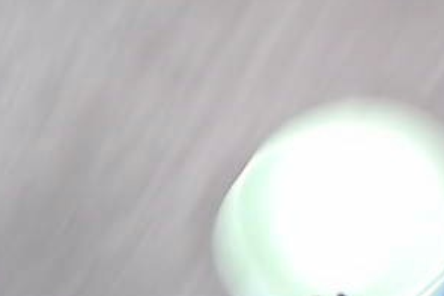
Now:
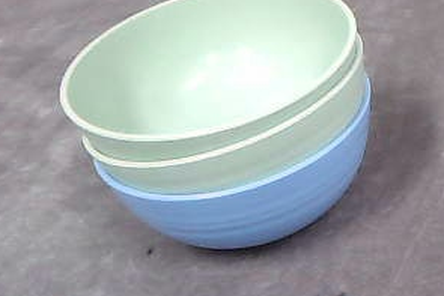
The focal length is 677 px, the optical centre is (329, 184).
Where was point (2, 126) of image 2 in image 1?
[133, 129]
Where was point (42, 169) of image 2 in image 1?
[175, 194]
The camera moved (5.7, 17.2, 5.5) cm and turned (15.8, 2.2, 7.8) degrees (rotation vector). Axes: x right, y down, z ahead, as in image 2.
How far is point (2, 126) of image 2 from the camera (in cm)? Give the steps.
In image 1: (133, 129)
Lens distortion: small
Without the rotation = (133, 129) rotated by (-15.8, -2.2, -7.8) degrees = (107, 348)
Shift in y = 348 - 126 = 222 px
Pixels from centre = 348 - 184 = 164 px
Depth = (focal length · move down - pixels from centre · move ahead) / shift = (677 · 17.2 - 164 · 5.5) / 222 = (11644.4 - 902) / 222 = 10742.4 / 222 = 48.4 cm
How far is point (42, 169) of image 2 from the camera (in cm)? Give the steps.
In image 1: (175, 194)
Lens distortion: small
Without the rotation = (175, 194) rotated by (-15.8, -2.2, -7.8) degrees = (155, 411)
Shift in y = 411 - 169 = 242 px
Pixels from centre = 411 - 184 = 227 px
Depth = (focal length · move down - pixels from centre · move ahead) / shift = (677 · 17.2 - 227 · 5.5) / 242 = (11644.4 - 1248.5) / 242 = 10395.9 / 242 = 43.0 cm
